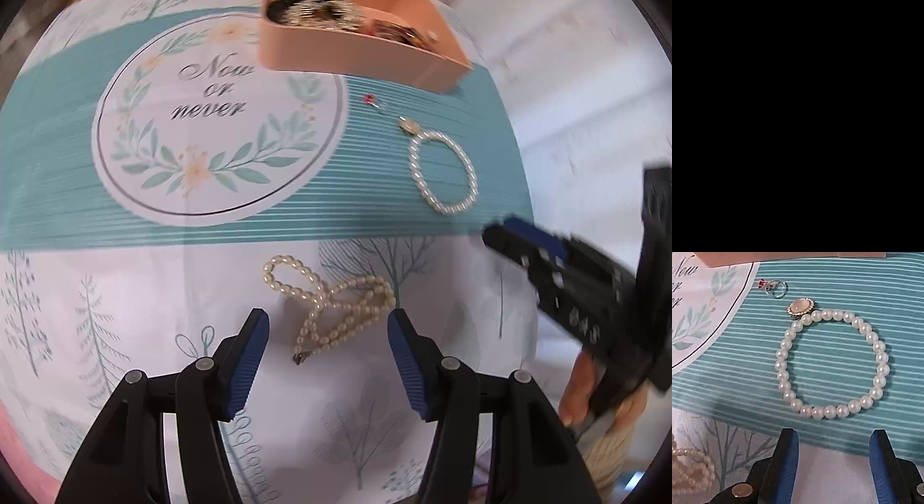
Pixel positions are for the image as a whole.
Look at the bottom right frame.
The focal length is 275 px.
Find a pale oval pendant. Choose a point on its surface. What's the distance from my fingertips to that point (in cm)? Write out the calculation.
Where the fingertips would meet: pixel (834, 447), depth ≈ 12.9 cm
Pale oval pendant: pixel (801, 308), depth ≈ 18.6 cm
Forward = object depth − fingertip depth = 18.6 − 12.9 = 5.7 cm
Right of the fingertips ≈ -2.3 cm
Down from the fingertips ≈ -8.1 cm
Total distance = √(forward² + right² + down²) = √(5.7² + (-2.3)² + (-8.1)²) = 10.2 cm
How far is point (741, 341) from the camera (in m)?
0.194
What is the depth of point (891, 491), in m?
0.080
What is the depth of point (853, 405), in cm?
15.8
